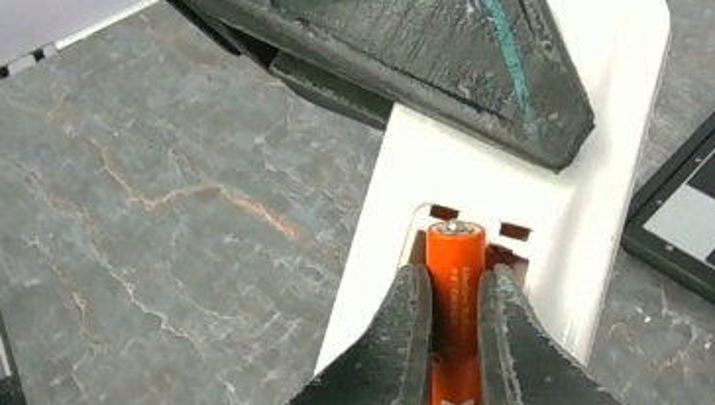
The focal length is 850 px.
depth from camera for the spot at pixel 67,26
Round it. Answer in a sentence.

The spot at pixel 67,26 lies at roughly 0.77 m from the camera.

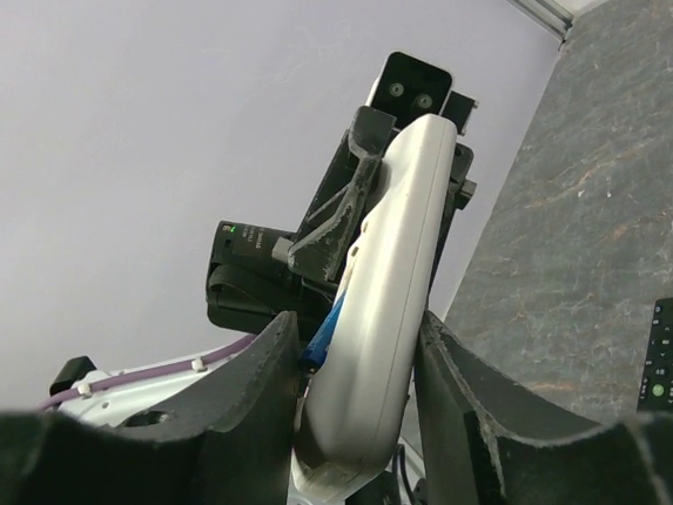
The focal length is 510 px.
depth from camera for the spot at pixel 61,79
Round it. Answer in a sentence.

The spot at pixel 61,79 lies at roughly 0.69 m from the camera.

